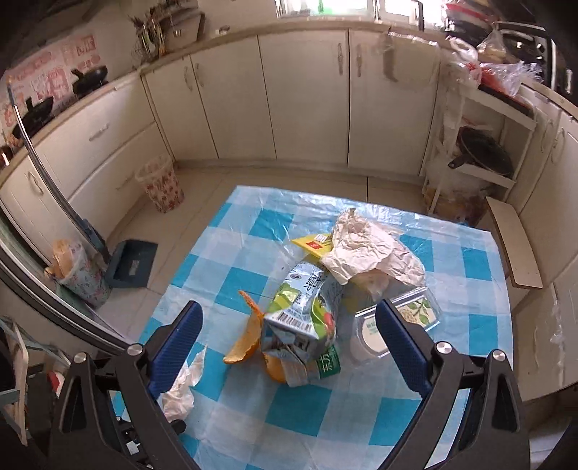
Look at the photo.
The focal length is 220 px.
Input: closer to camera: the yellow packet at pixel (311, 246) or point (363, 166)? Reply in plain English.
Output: That's the yellow packet at pixel (311, 246).
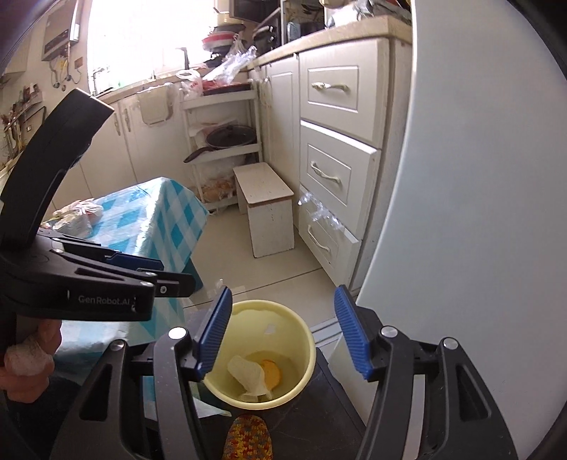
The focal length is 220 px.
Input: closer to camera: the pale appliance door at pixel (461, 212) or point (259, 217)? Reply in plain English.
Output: That's the pale appliance door at pixel (461, 212).
